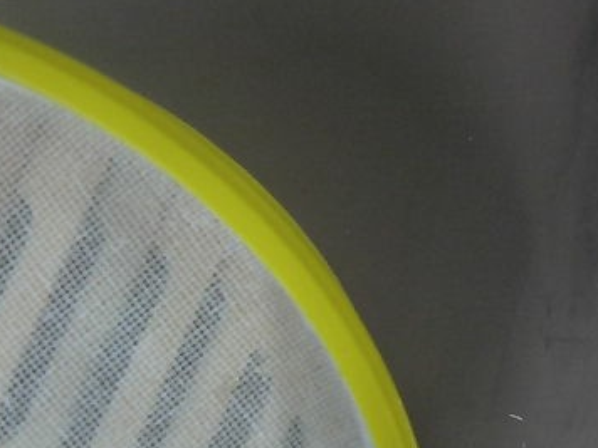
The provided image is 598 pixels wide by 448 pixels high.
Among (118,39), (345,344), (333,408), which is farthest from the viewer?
(118,39)

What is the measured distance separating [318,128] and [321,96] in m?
0.010

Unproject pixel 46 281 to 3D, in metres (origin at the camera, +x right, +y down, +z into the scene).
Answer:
(-0.051, 0.012, 0.161)

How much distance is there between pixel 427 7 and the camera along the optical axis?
25.1 cm

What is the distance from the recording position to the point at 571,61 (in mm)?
253

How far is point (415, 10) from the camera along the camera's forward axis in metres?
0.251

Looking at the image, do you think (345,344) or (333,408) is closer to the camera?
(345,344)

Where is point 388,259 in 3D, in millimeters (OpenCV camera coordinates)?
(30, 12, 254)

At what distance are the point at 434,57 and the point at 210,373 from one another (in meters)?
0.139

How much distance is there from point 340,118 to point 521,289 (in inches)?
3.28

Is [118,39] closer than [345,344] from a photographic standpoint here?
No

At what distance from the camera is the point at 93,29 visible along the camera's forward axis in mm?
248

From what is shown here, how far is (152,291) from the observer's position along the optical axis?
0.523 feet

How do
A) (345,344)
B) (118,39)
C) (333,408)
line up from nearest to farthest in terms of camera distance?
(345,344) < (333,408) < (118,39)

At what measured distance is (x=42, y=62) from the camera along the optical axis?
126 mm

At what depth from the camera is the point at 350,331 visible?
12.1cm

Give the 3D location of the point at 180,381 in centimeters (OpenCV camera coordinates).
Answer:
(-2.4, 3.3, 16.1)

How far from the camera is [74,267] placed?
0.527 ft

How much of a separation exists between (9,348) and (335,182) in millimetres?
120

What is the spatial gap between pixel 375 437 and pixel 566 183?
162 mm

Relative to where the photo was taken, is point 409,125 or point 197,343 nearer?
point 197,343

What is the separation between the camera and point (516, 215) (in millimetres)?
255

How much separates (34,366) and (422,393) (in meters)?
0.136
